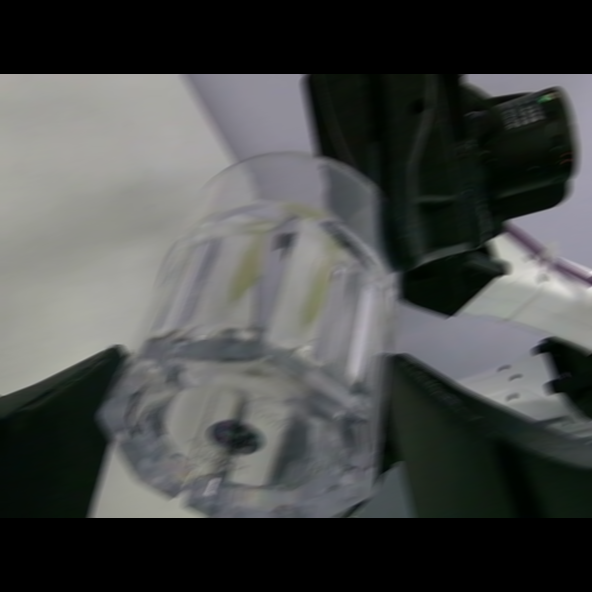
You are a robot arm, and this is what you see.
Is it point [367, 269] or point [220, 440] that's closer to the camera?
point [220, 440]
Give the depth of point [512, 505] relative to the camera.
~2.8 in
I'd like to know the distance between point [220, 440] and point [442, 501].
~2.0 in
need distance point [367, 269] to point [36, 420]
~3.4 in
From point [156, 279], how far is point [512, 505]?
~20.7 in
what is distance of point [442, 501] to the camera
~4.0 in
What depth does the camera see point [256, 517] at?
~4.5 in
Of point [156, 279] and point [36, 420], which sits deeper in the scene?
point [156, 279]
